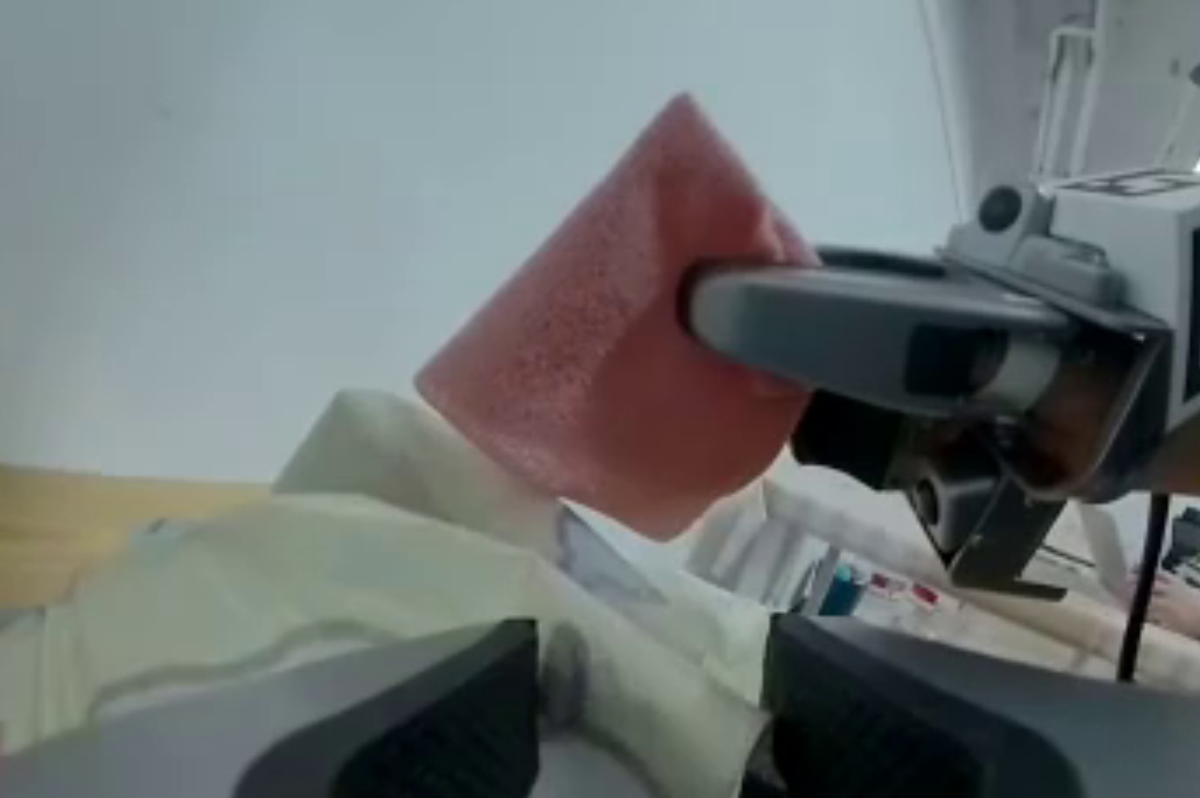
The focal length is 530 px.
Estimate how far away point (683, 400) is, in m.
0.15
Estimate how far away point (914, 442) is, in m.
0.18
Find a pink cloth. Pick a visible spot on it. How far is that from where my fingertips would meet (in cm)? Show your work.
Where the fingertips would meet: pixel (698, 600), depth ≈ 11.0 cm
Pink cloth: pixel (579, 379), depth ≈ 14.6 cm
Ahead = object depth − fingertip depth = 14.6 − 11.0 = 3.6 cm
Right of the fingertips ≈ -3.1 cm
Down from the fingertips ≈ -4.7 cm
Distance = √(ahead² + right² + down²) = √(3.6² + (-3.1)² + (-4.7)²) = 6.7 cm
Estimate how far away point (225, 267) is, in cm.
30.7
